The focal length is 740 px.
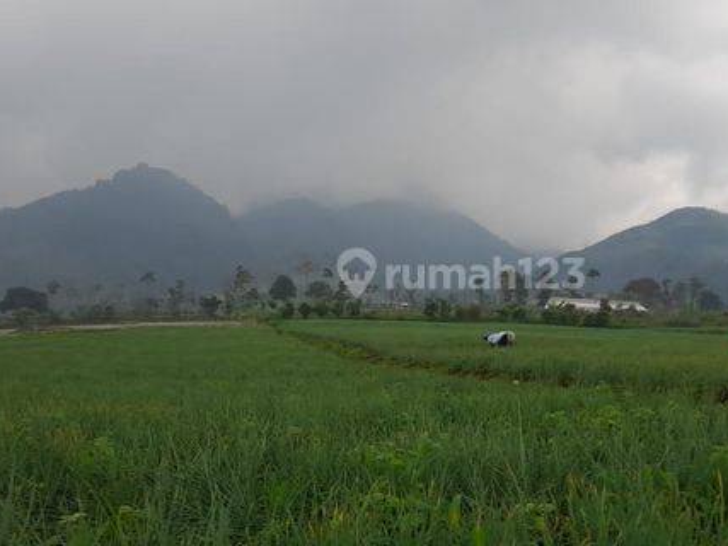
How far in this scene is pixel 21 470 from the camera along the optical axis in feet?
14.2

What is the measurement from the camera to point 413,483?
353 cm

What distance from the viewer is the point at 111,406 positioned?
7.72 m

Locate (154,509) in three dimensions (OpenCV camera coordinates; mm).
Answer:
(-896, 1025, 3357)

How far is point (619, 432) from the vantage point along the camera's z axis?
179 inches

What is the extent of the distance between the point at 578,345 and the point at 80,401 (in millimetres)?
18020

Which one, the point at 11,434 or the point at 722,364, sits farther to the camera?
the point at 722,364

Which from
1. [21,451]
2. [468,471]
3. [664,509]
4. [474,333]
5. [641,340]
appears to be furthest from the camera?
[474,333]

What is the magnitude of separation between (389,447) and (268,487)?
75cm

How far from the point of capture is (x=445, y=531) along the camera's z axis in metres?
2.80

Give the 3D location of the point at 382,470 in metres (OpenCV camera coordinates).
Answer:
(0.10, 1.02, 3.84)

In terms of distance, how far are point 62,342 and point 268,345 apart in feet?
56.4

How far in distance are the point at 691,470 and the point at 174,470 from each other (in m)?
2.77

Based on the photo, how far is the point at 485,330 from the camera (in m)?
47.2

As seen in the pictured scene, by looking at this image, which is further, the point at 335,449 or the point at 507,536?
the point at 335,449

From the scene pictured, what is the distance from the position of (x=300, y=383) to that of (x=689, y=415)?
25.9 feet

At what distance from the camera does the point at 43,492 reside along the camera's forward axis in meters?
4.13

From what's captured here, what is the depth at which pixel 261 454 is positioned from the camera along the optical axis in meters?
4.29

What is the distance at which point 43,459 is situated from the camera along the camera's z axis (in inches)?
179

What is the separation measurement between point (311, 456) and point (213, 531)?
4.03 feet

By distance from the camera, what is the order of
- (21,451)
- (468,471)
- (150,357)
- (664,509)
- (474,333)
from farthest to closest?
(474,333), (150,357), (21,451), (468,471), (664,509)

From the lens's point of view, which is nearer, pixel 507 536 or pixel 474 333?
pixel 507 536

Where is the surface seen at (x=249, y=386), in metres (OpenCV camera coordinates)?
(-1.74, 1.77, 11.85)
